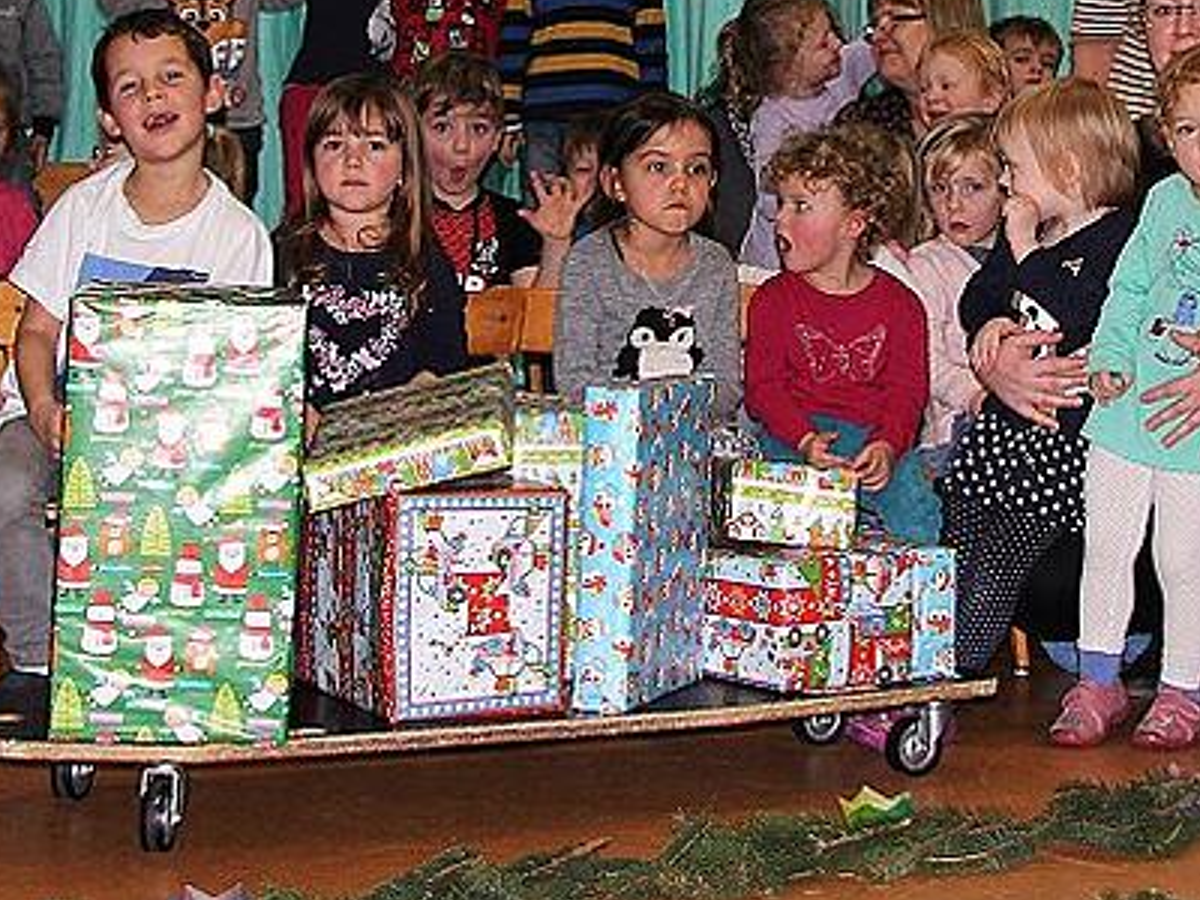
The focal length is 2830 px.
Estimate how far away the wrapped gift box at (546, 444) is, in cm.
379.7
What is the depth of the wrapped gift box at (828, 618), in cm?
402.7
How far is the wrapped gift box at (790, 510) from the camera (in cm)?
411.7
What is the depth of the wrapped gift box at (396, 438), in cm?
360.0
